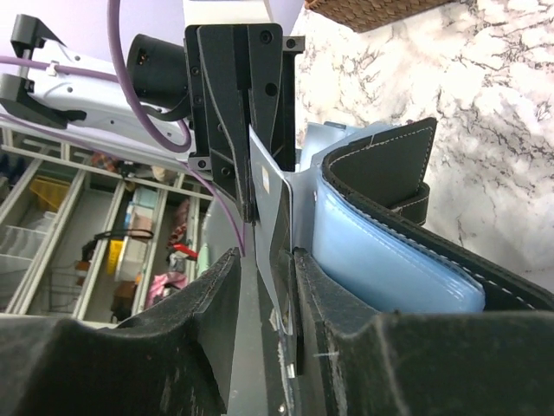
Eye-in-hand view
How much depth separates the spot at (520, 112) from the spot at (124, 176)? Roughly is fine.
2425 millimetres
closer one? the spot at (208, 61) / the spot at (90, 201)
The spot at (208, 61)
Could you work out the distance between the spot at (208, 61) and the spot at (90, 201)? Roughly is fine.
2925 millimetres
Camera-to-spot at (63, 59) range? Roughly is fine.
355 millimetres
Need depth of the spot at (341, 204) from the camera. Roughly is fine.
113 millimetres
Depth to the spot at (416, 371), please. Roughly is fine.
30 millimetres
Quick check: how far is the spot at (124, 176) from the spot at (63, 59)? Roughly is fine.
2484 millimetres
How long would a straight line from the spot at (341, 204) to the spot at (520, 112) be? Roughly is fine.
171 millimetres
